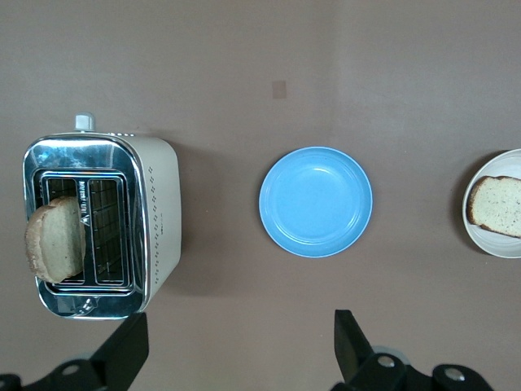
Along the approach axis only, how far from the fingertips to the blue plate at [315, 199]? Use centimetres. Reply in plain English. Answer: That'd be 41.1 cm.
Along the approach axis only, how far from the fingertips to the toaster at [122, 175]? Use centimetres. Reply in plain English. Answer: That'd be 22.9 cm.
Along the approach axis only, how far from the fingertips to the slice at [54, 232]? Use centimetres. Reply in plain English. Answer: That'd be 21.9 cm.
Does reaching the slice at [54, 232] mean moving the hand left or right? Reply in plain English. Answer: The answer is left.
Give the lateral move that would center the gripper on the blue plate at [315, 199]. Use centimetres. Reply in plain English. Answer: Something like 10.4 cm right.
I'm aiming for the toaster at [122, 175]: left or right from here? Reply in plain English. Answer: Confirmed: left.
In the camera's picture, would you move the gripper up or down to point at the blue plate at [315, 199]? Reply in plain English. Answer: Should be up.
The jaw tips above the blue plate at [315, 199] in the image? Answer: No.
